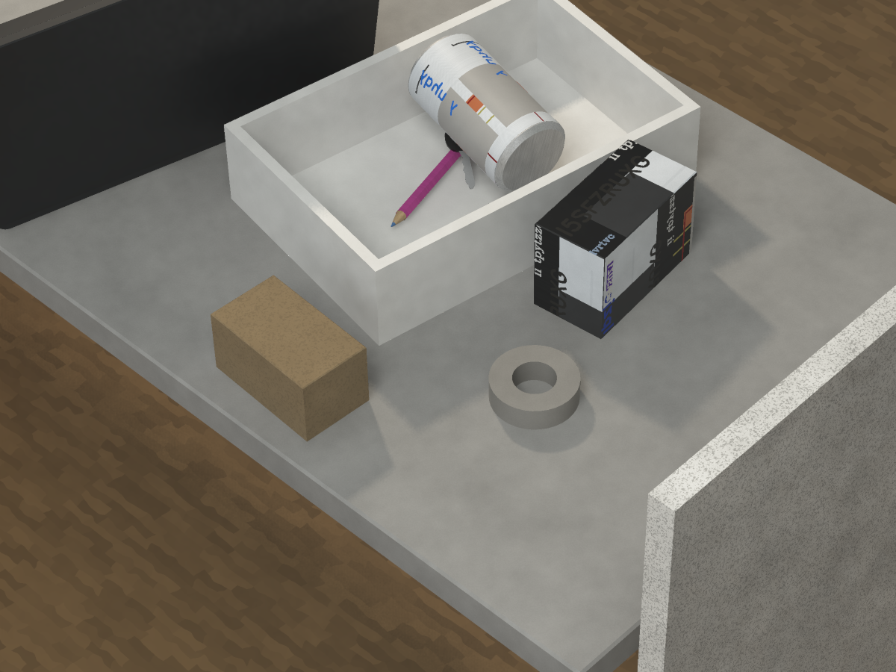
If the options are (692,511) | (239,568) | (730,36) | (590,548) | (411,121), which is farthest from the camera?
(730,36)

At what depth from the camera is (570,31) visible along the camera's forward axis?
204.6 cm

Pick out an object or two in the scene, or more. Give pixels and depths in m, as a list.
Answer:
- laptop (150, 84): 1.934 m

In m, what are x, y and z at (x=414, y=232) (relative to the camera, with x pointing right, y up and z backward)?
(-0.025, 0.079, -1.964)

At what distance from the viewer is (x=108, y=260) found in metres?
1.952

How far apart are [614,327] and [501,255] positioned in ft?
0.326

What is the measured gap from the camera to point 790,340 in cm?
188.2

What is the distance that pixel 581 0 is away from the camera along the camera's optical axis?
3682mm

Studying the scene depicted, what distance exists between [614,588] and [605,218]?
0.287m

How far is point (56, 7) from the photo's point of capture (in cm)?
215.1

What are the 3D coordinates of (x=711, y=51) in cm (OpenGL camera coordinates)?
(36.7, 39.6, -359.6)

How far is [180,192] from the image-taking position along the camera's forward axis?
2005 millimetres

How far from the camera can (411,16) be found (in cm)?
215.5

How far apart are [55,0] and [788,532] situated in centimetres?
88.5

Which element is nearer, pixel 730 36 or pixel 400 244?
pixel 400 244

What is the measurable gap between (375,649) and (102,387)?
532 millimetres

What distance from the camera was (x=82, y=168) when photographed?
6.456 ft

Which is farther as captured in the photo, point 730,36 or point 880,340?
point 730,36
